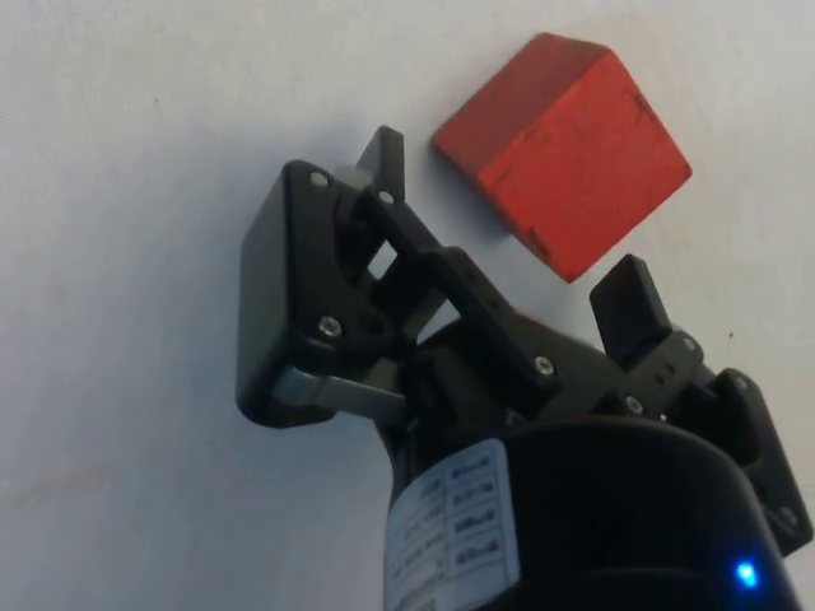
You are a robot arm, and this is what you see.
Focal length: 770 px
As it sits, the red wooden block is forty-seven millimetres tall.
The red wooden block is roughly fifty millimetres across.
